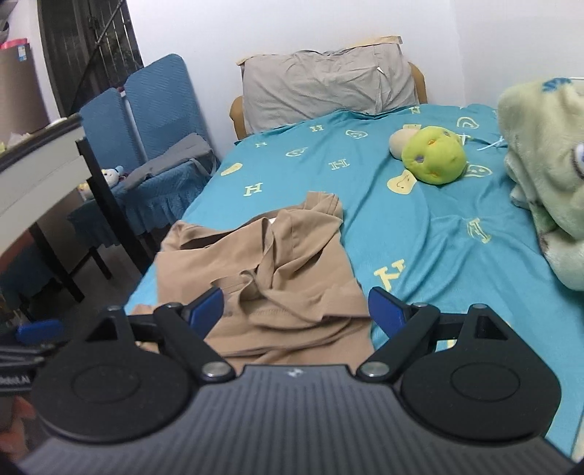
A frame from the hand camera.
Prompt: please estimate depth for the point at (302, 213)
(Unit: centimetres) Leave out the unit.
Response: 36.7

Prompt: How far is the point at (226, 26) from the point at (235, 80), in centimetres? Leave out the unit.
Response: 27.3

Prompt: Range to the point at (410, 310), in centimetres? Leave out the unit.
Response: 9.9

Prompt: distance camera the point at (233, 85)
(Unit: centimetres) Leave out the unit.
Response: 108.7

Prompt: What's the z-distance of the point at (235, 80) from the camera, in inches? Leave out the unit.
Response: 42.2

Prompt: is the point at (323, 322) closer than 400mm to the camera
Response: yes

